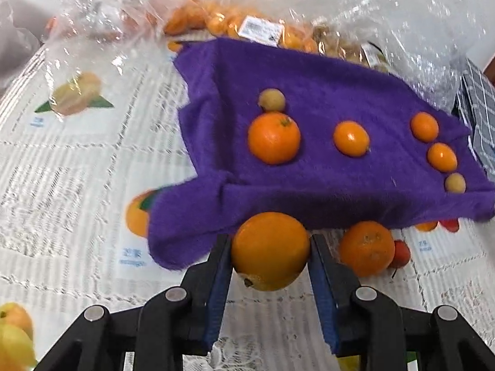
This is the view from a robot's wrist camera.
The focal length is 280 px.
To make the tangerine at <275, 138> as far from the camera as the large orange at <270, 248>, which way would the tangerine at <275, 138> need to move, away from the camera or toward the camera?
toward the camera
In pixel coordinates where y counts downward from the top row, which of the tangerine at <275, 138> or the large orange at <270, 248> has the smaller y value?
the tangerine
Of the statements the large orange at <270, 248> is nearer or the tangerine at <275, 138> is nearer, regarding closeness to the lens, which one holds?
the large orange is nearer
